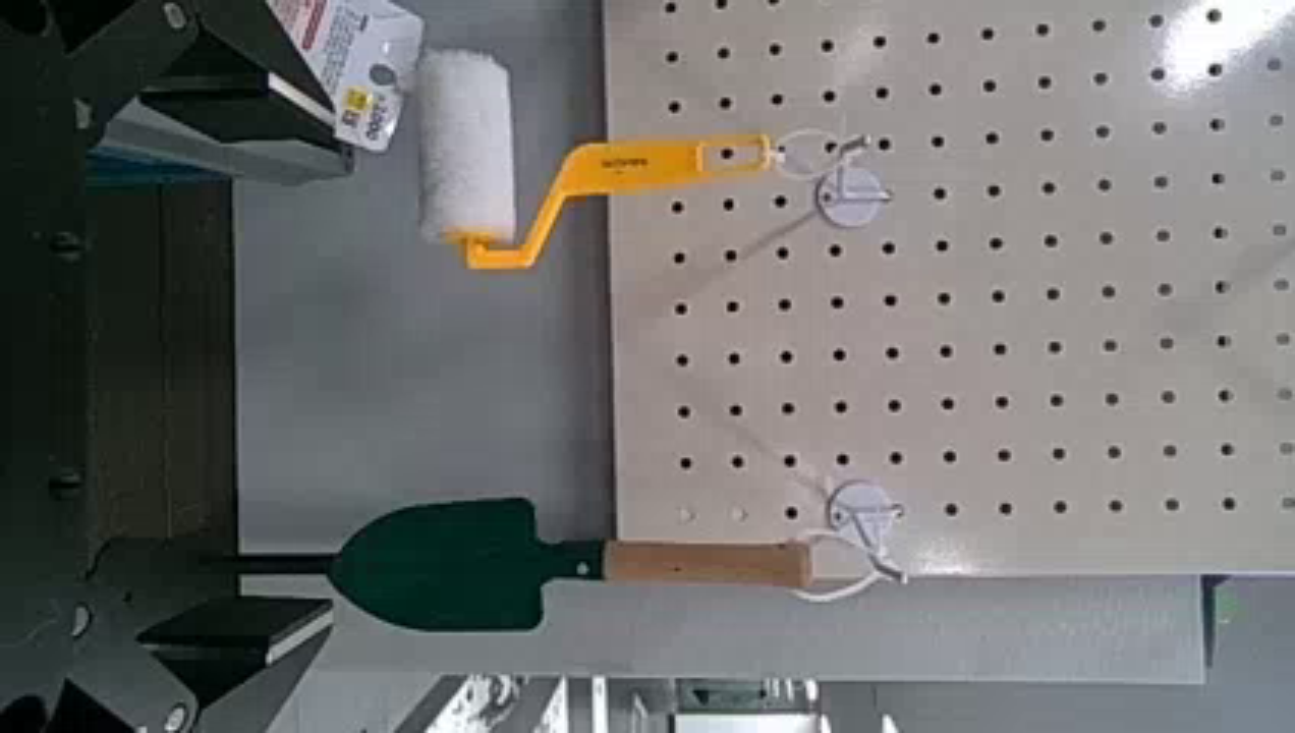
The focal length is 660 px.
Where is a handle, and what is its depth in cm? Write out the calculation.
Location: (636, 560)
Endpoints: (605, 563), (810, 566)
Span in the image = sqrt((810 - 605)^2 + (566 - 563)^2) = 205 px
Physical span: about 8.8 cm
Depth = focal length * physical span / span in the image = 660 * 8.8 / 205 = 28.3 cm
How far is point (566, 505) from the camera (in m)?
0.413
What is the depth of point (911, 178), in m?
0.363
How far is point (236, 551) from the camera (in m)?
0.439
